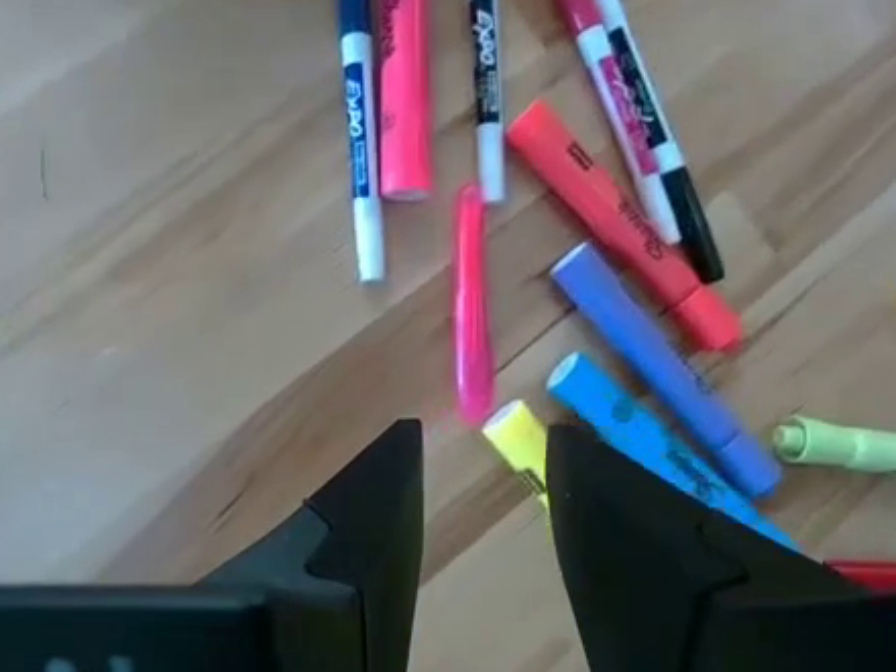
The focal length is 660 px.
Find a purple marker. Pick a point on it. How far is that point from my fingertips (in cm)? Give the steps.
Where the fingertips would meet: at (497, 458), depth ~ 11.0 cm
Purple marker: at (583, 275), depth ~ 24.4 cm
Forward = object depth - fingertip depth = 24.4 - 11.0 = 13.4 cm
Right of the fingertips ~ 4.4 cm
Down from the fingertips ~ -4.4 cm
Straight-line distance = sqrt(forward**2 + right**2 + down**2) = sqrt(13.4**2 + 4.4**2 + (-4.4)**2) = 14.8 cm
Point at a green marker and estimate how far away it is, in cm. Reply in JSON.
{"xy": [876, 451], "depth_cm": 26.1}
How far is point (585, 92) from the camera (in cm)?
26.2
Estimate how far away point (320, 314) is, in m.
0.242
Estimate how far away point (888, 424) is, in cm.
27.9
